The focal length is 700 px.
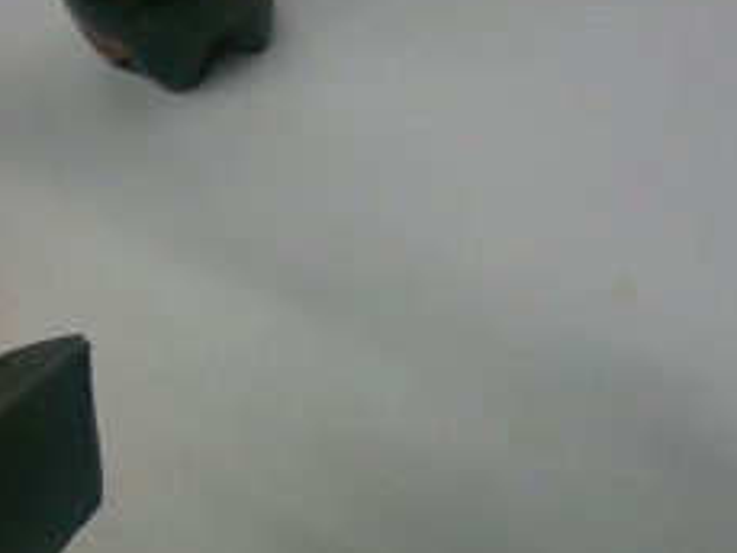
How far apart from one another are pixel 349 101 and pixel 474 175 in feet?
0.16

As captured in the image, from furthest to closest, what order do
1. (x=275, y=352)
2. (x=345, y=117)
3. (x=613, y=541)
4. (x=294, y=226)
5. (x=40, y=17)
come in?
(x=40, y=17)
(x=345, y=117)
(x=294, y=226)
(x=275, y=352)
(x=613, y=541)

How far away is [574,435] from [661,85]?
11.5 centimetres

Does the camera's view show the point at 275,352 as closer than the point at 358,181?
Yes

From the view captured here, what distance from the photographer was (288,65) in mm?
226

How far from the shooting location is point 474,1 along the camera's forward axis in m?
0.24

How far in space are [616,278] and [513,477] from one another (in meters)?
0.06

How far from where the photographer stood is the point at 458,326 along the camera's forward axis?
162mm

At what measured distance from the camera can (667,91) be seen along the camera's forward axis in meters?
0.20

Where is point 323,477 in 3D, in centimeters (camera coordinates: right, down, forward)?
(-0.9, 4.2, 14.2)

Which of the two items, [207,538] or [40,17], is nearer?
[207,538]

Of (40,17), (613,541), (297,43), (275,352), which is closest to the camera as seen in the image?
(613,541)

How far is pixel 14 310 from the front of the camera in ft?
0.58

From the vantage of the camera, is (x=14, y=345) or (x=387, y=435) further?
(x=14, y=345)

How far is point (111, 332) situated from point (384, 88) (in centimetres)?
10.8

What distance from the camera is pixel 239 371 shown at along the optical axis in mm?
160

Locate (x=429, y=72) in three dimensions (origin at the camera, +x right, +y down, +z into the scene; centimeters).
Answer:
(1.9, -6.2, 21.8)

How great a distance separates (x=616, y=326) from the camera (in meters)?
0.16

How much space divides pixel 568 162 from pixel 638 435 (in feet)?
0.26

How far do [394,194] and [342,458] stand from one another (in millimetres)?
75

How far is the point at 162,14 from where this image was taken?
0.19 meters

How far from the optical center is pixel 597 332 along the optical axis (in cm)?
15.7

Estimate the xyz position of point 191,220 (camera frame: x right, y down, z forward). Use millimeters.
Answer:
(-48, -15, 190)
